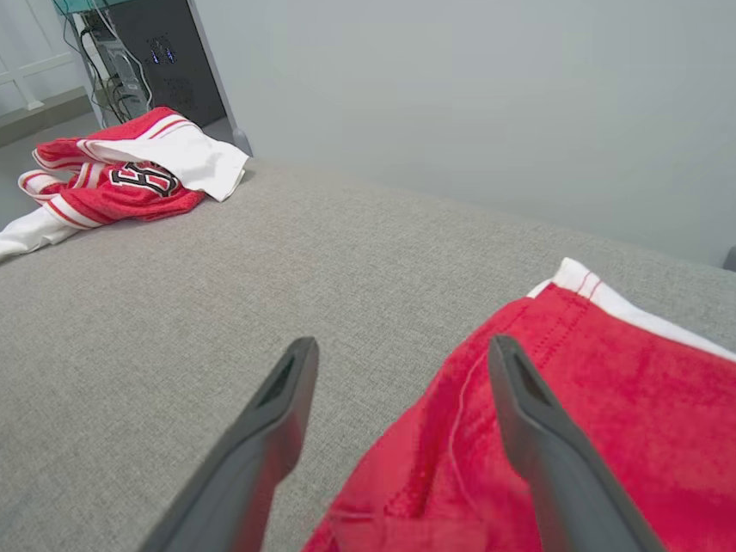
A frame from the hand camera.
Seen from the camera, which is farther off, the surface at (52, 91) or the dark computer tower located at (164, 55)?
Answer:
the surface at (52, 91)
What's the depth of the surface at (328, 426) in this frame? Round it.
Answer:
19 centimeters
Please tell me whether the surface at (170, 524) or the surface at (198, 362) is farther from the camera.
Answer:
the surface at (198, 362)
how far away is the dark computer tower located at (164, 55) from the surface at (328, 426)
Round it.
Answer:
184 centimeters
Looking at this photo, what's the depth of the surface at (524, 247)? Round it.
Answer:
29 centimeters
